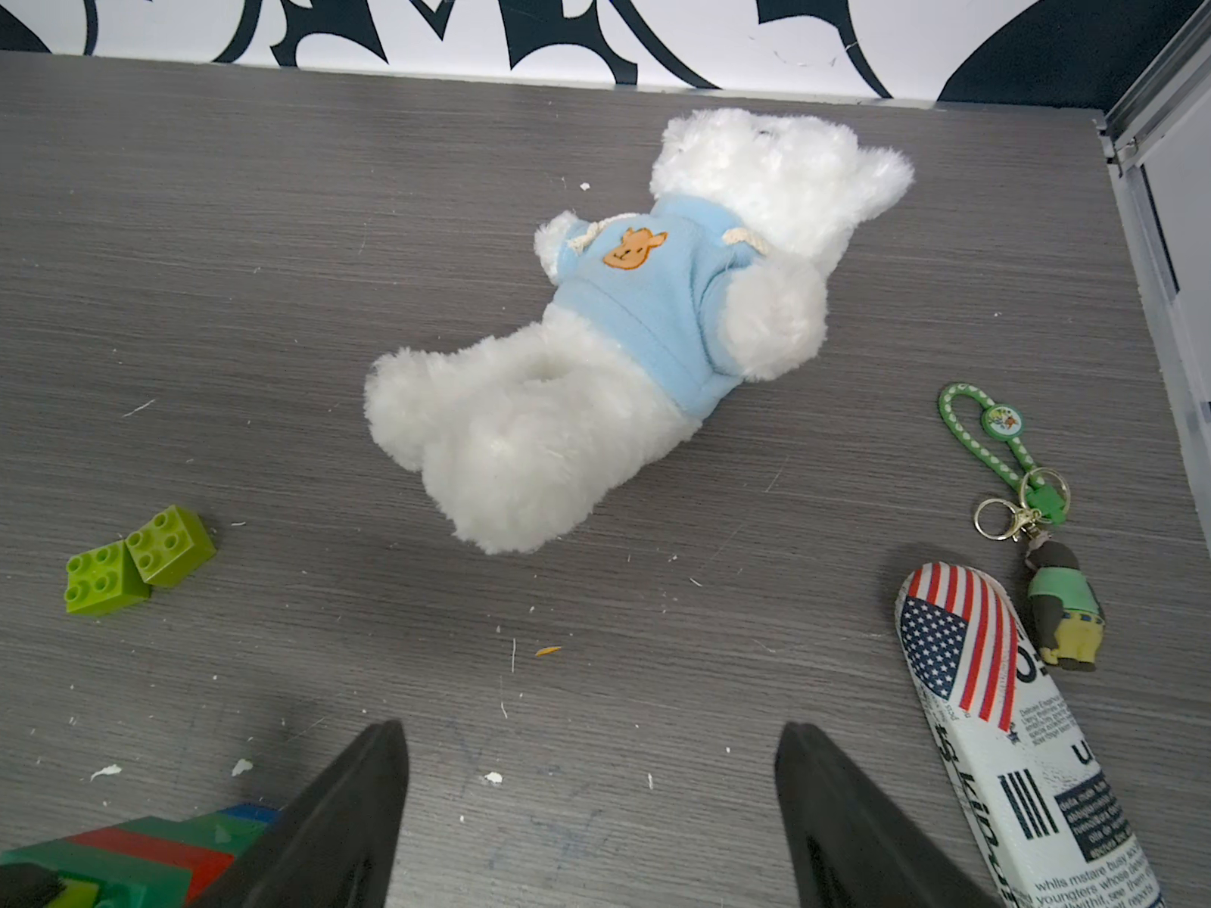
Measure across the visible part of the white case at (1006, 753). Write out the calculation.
Real span: about 6.3 cm
Opposite edges: (950, 782), (1076, 719)
Span in the image = sqrt((1076 - 950)^2 + (782 - 719)^2) = 141 px
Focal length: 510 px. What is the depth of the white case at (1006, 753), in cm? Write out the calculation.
Depth = focal length * real span / span in the image = 510 * 6.3 / 141 = 22.8 cm
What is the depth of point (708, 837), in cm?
25.1
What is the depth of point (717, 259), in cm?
25.4
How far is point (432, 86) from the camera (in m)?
0.47
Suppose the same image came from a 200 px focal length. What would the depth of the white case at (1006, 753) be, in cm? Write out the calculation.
Depth = focal length * real span / span in the image = 200 * 6.3 / 141 = 8.9 cm
